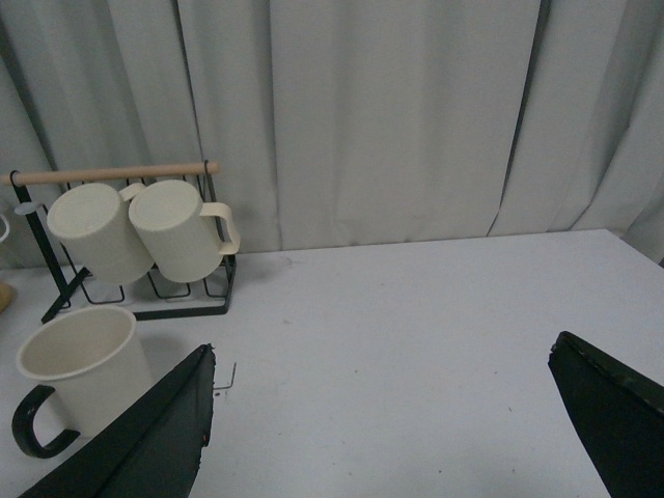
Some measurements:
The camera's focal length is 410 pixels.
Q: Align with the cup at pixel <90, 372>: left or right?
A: left
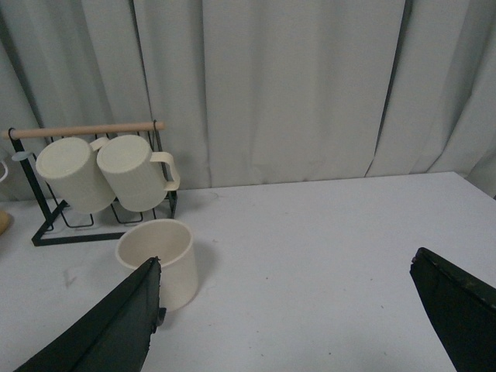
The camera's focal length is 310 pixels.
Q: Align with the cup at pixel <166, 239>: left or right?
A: left
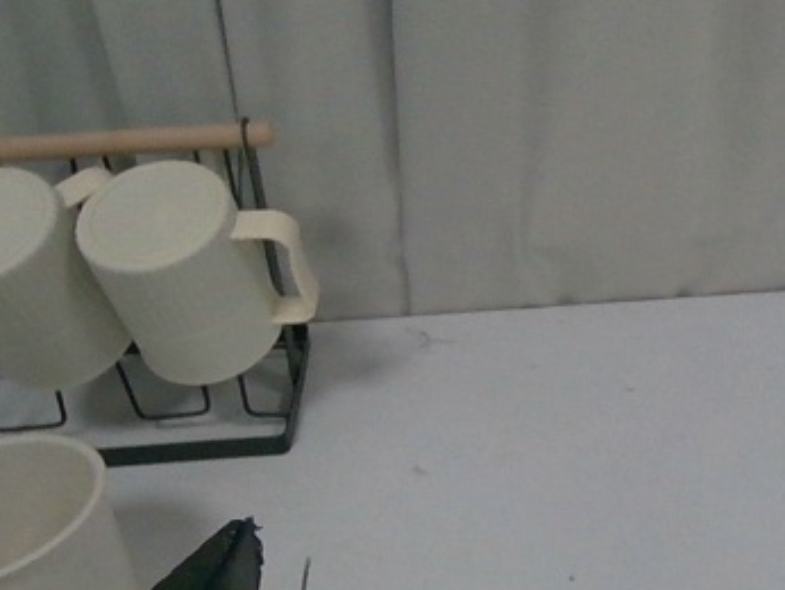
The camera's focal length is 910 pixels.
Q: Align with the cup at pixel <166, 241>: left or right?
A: left
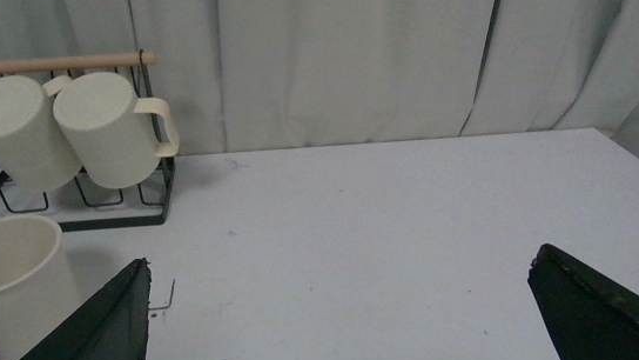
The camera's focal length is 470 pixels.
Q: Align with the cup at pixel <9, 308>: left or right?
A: left
